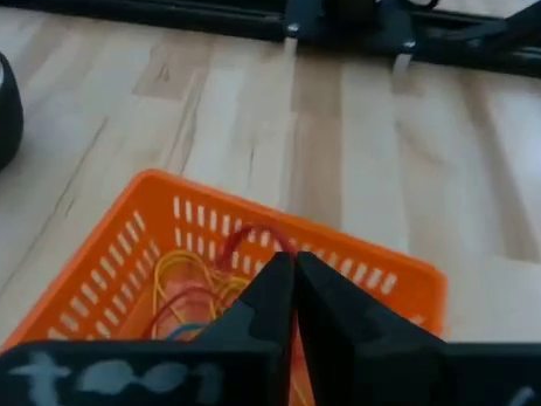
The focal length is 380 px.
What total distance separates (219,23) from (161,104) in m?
0.122

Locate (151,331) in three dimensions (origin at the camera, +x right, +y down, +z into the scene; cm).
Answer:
(-6.2, 6.7, 19.5)

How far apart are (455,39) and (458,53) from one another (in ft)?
0.045

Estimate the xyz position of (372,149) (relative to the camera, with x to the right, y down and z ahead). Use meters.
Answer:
(0.079, -0.042, 0.295)

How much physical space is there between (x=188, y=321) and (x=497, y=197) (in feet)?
0.758

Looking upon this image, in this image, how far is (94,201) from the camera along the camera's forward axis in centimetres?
24.4

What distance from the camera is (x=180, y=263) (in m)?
0.218

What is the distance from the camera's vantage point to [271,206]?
0.254 metres

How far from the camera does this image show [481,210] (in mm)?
267

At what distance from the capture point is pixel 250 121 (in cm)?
30.3

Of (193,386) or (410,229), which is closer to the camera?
(193,386)

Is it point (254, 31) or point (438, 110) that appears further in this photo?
point (254, 31)

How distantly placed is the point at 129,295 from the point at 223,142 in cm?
13.6

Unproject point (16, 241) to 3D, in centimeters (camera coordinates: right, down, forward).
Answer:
(-15.2, 2.3, 22.2)

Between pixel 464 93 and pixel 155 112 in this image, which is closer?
pixel 155 112

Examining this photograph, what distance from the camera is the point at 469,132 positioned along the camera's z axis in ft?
1.039

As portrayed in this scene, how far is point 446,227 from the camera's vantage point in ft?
0.838

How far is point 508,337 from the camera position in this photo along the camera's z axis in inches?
8.37

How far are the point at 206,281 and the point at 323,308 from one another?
148 millimetres

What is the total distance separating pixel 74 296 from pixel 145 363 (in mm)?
145

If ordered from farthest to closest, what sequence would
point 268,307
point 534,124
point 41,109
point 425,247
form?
point 534,124, point 41,109, point 425,247, point 268,307

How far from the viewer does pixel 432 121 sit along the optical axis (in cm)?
32.2

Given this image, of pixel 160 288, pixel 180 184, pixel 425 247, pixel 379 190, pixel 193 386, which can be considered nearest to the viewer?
pixel 193 386
